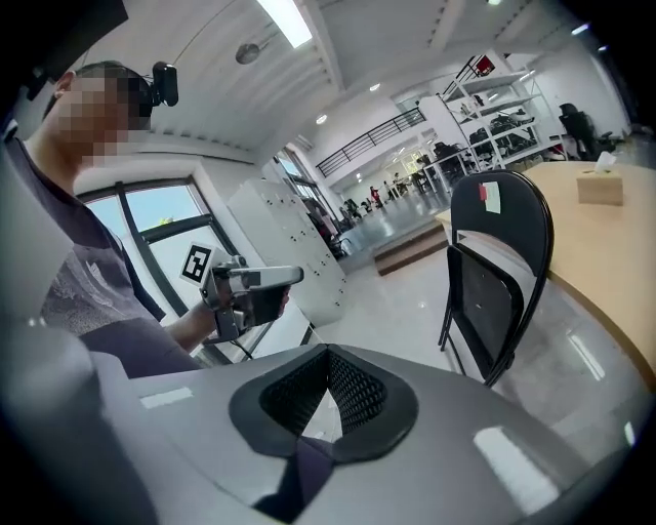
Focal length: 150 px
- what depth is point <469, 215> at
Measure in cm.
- The depth is 39.6 cm.
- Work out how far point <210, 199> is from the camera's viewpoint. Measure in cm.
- Estimated at 145.9 cm.
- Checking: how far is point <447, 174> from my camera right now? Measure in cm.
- That's 331.9 cm.
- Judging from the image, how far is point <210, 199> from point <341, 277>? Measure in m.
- Approximately 2.006 m.
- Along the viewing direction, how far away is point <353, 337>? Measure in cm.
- I'd estimate 140.5 cm.
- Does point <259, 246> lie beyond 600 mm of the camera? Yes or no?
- Yes
